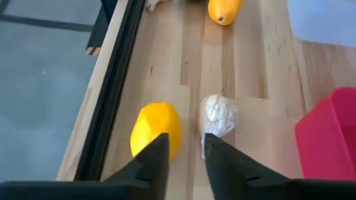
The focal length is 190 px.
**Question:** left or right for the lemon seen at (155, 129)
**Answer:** left

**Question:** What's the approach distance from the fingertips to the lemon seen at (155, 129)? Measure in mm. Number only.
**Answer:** 64

